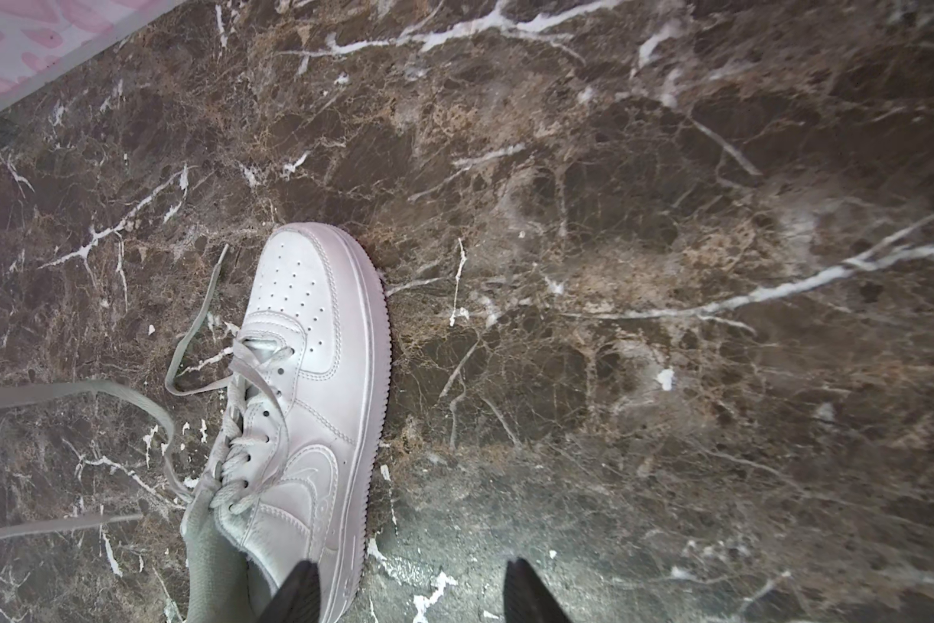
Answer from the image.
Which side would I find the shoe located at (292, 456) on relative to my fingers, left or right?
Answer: Left.
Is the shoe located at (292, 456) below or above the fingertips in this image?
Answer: Above.
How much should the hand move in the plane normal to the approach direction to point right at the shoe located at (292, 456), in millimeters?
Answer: 69 millimeters to the left, 71 millimeters down.
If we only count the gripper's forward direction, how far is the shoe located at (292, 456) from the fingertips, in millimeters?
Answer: Around 128 millimeters.
